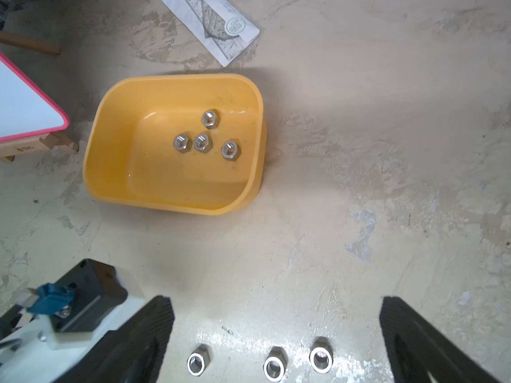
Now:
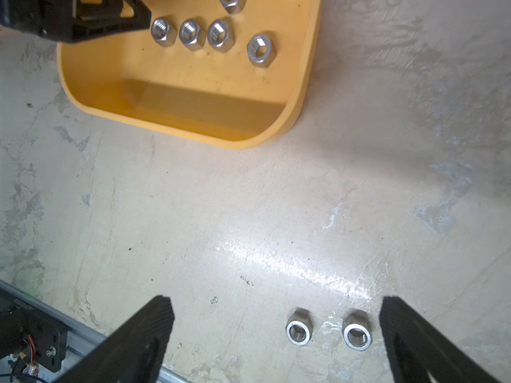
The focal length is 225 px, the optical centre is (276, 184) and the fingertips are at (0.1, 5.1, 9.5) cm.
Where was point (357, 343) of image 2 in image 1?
[322, 367]
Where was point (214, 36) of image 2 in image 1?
[198, 143]
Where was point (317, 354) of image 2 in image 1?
out of view
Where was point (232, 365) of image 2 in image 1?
out of view
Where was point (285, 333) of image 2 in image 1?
[263, 372]
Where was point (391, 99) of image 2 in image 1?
[317, 174]
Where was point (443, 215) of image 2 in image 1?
[363, 247]
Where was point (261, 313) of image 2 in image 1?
[241, 360]
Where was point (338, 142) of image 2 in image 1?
[288, 205]
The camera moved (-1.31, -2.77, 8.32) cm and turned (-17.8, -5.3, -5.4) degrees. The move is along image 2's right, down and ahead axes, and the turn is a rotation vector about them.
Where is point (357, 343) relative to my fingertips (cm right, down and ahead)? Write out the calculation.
In image 1: (322, 367)
Lens distortion: small
Without the rotation = (322, 367) rotated by (17.8, 5.3, 5.4) degrees = (322, 278)
Disparity in y = 278 − 343 = -65 px
Pixels from centre = 278 − 184 = 94 px
Depth = (focal length × move down − pixels from centre × move ahead) / disparity = (225 × (-2.77) − 94 × 8.32) / (-65) = (-623.25 − 782.08) / (-65) = -1405.33 / (-65) = 21.6 cm
Right of the camera ≈ 7.8 cm
Down from the camera ≈ 14.4 cm
From the fingertips = (right, down, depth) − fingertips = (7.8, 14.4, 21.6) − (0.1, 5.1, 9.5) = (7.7, 9.3, 12.1) cm
If I closed now, would that point be between the fingertips? no
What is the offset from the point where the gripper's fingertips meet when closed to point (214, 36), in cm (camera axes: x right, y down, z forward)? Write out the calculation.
In image 1: (198, 143)
Lens distortion: small, but non-square pixels can throw off triangulation
Estimated depth ≈ 22.9 cm
Right of the camera ≈ -6.3 cm
Down from the camera ≈ -14.1 cm
From the fingertips = (right, down, depth) − fingertips = (-6.3, -14.1, 22.9) − (0.1, 5.1, 9.5) = (-6.4, -19.2, 13.4) cm
If I closed now, would that point be between the fingertips? no
